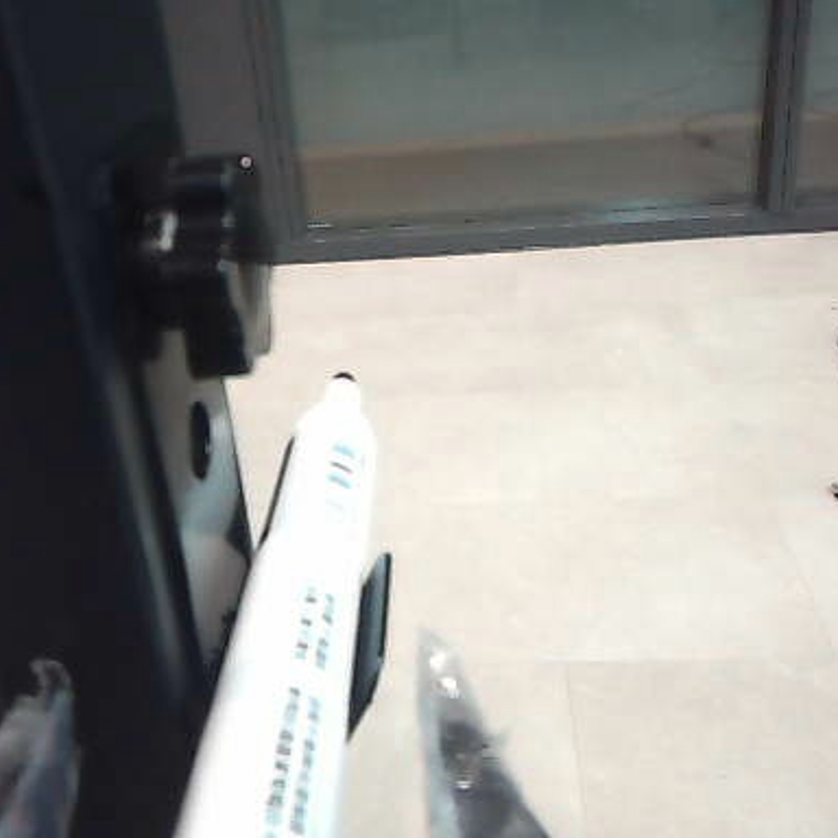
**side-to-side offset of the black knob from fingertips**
left: 0.5 cm

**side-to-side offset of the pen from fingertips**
right: 0.4 cm

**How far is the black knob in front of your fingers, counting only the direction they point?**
1.7 cm

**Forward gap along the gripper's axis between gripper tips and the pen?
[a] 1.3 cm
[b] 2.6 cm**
[a] 1.3 cm

